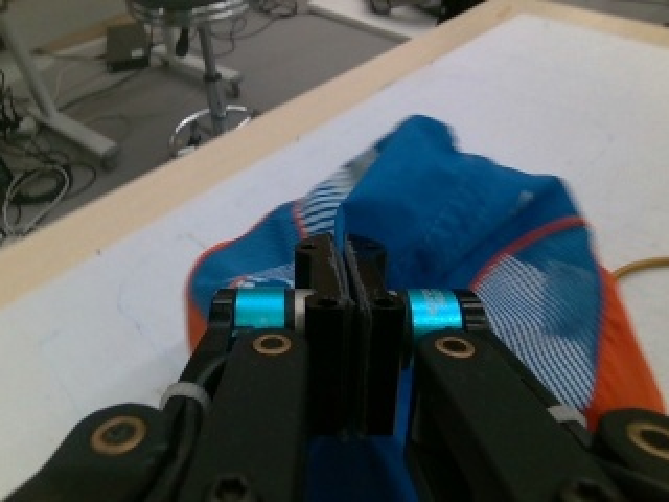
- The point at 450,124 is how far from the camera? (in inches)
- around 17.0 inches
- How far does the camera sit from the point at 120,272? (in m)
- around 0.308 meters
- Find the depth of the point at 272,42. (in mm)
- around 2065 millimeters
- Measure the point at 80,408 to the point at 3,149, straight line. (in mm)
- around 1658 millimeters
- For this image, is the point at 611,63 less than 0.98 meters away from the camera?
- yes
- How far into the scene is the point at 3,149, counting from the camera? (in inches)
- around 58.1 inches
